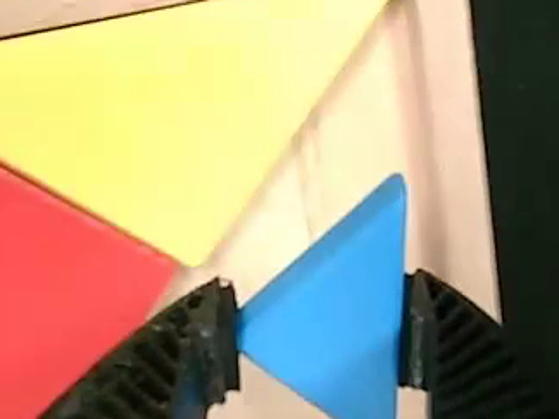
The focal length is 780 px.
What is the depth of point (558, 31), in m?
0.160
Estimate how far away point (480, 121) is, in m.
0.163
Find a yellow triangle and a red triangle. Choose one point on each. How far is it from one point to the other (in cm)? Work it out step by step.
Yellow triangle: at (154, 118), depth ~ 14.8 cm
Red triangle: at (26, 288), depth ~ 15.4 cm
Difference in the image plane ~ 4.2 cm
Depth difference = 15.4 - 14.8 = 0.6 cm
Total distance = sqrt(difference in the image plane**2 + depth difference**2) = sqrt(4.2**2 + 0.6**2) = 4.2 cm
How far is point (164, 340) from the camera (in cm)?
11.6
